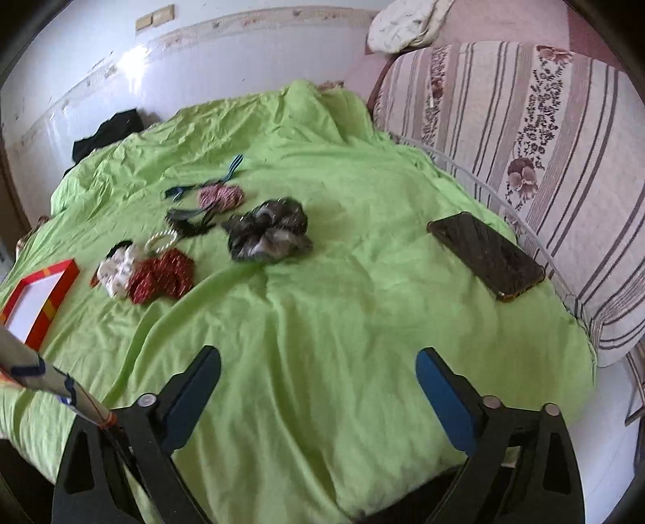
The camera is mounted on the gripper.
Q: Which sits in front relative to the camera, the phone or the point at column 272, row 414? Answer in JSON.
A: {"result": "point at column 272, row 414"}
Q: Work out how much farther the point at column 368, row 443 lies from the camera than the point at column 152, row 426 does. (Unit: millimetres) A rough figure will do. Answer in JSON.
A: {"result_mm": 79}
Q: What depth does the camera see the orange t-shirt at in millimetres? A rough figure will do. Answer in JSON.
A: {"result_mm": null}
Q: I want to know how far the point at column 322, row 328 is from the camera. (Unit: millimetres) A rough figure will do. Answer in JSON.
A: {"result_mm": 198}
